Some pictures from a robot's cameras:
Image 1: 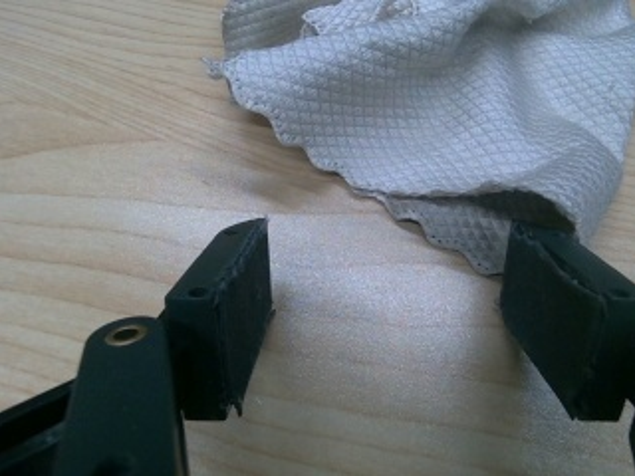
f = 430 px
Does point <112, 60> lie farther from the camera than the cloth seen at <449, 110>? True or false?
true
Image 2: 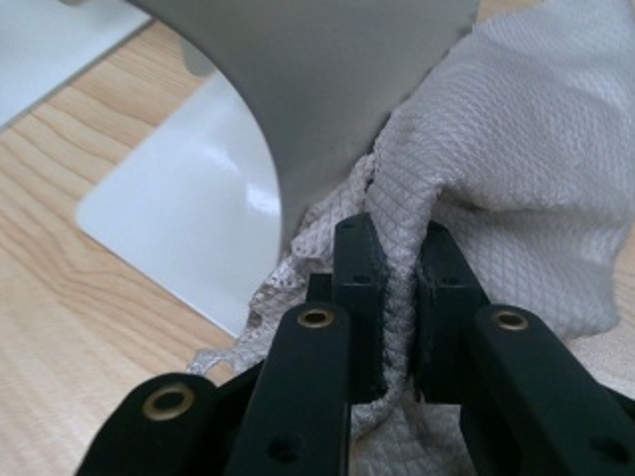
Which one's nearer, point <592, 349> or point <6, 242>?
point <592, 349>
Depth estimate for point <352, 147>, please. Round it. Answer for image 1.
0.12 m
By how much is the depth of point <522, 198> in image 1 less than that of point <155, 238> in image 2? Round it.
0.06 m
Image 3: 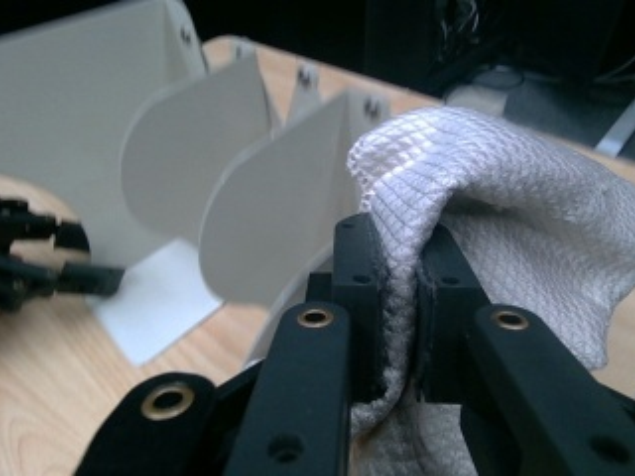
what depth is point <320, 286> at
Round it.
0.09 m
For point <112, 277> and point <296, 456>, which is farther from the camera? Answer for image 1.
point <112, 277>
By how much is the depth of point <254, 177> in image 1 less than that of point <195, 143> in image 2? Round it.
0.04 m
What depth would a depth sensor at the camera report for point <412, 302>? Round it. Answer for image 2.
0.09 m
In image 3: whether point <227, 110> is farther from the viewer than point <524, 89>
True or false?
false
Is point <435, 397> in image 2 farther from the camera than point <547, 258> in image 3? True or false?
false
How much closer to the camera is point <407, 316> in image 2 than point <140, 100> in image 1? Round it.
0.06 m
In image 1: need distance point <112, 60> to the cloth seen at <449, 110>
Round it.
0.12 m
